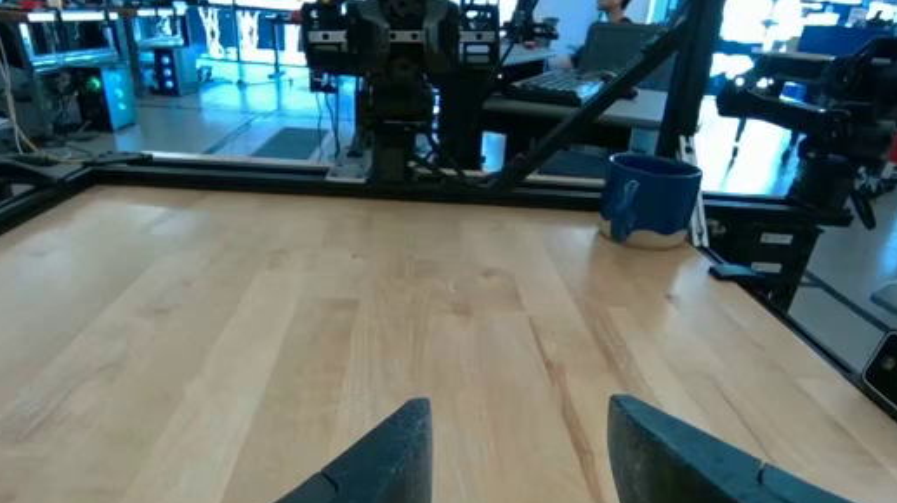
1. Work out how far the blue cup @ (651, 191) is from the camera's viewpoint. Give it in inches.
23.5 inches
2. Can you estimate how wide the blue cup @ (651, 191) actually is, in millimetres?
99 millimetres
